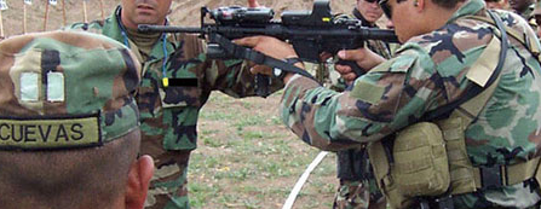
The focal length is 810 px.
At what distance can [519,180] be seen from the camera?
9.65ft

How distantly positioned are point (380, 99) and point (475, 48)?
1.32 ft

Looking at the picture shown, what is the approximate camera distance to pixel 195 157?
9428mm

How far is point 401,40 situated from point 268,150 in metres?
6.73

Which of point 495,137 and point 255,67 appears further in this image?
point 255,67

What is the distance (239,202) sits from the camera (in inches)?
305

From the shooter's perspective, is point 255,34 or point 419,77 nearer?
point 419,77

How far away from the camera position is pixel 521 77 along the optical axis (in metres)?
2.98

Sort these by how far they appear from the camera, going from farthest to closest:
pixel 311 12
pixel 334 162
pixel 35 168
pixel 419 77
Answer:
pixel 334 162, pixel 311 12, pixel 419 77, pixel 35 168

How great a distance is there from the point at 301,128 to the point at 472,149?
0.65 meters

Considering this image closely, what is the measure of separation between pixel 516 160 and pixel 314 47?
105 cm

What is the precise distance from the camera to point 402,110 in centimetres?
281

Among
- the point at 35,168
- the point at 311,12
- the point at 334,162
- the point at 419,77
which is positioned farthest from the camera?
the point at 334,162

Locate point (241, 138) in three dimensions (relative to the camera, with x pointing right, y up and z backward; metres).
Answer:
(-0.36, -0.44, -10.60)

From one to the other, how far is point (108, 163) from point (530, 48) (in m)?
2.13

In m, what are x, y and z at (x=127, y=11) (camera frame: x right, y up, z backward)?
(-0.65, 0.43, -3.85)

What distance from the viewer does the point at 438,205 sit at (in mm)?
2973

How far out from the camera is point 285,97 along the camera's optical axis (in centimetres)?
326

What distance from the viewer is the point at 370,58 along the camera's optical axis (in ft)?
11.3

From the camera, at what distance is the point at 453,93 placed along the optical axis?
284 centimetres

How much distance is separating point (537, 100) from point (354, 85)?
0.73 m

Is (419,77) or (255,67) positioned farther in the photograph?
(255,67)

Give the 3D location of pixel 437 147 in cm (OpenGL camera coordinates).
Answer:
(60, -16, -286)
